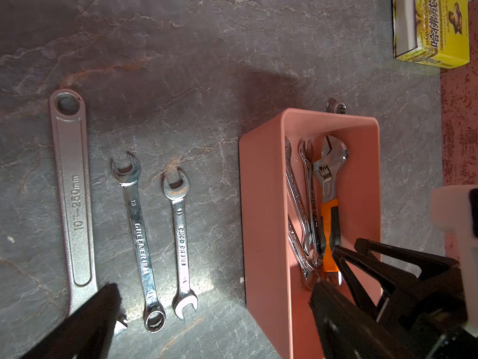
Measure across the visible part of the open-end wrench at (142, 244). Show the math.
Physical span ≈ 15.5 cm
Edges: (127, 171), (160, 329)
Span in the image = √((160 − 127)² + (329 − 171)²) = 161 px
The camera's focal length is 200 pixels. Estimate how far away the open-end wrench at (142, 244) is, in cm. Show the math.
Distance = focal length × physical span ÷ span in the image = 200 × 15.5 ÷ 161 = 19.3 cm
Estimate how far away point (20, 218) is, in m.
0.164
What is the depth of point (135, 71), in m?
0.201
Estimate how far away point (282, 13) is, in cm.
28.7
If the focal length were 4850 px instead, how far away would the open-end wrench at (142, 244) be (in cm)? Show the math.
Distance = focal length × physical span ÷ span in the image = 4850 × 15.5 ÷ 161 = 466.9 cm
